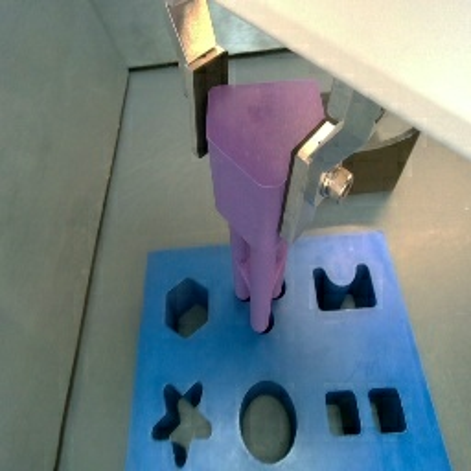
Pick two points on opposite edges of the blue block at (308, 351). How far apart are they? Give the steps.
True span ≈ 22.4 cm
Opposite edges: (138, 351), (416, 351)
Apparent span = 416 − 138 = 278 px
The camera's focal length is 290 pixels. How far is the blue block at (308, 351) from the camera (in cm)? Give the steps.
Depth = focal length × true span ÷ apparent span = 290 × 22.4 ÷ 278 = 23.4 cm
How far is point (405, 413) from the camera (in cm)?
20.8
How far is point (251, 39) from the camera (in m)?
0.49
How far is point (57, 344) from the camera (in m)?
0.28
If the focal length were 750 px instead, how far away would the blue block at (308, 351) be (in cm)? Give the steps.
Depth = focal length × true span ÷ apparent span = 750 × 22.4 ÷ 278 = 60.4 cm
